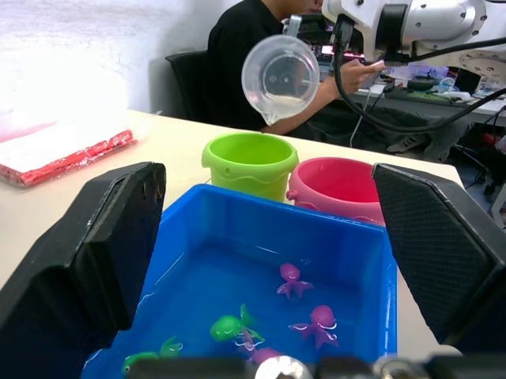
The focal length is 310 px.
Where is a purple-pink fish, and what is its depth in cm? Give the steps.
Location: (290, 272)
Edges: (278, 294), (300, 273)
Apparent size = sqrt((300 - 278)^2 + (294 - 273)^2) = 30 px
Real size: about 2.9 cm
Depth = focal length * real size / apparent size = 310 * 2.9 / 30 = 30.0 cm
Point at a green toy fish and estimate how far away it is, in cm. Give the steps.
Location: (229, 327)
Edges: (220, 341), (255, 321)
Apparent size = sqrt((255 - 220)^2 + (341 - 321)^2) = 40 px
Real size: about 3.3 cm
Depth = focal length * real size / apparent size = 310 * 3.3 / 40 = 25.6 cm
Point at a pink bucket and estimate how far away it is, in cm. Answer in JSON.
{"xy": [336, 185], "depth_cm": 37.4}
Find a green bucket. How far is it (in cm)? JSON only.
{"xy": [264, 158], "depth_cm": 41.9}
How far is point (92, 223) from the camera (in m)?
0.060
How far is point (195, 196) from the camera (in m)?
0.306
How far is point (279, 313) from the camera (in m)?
0.263
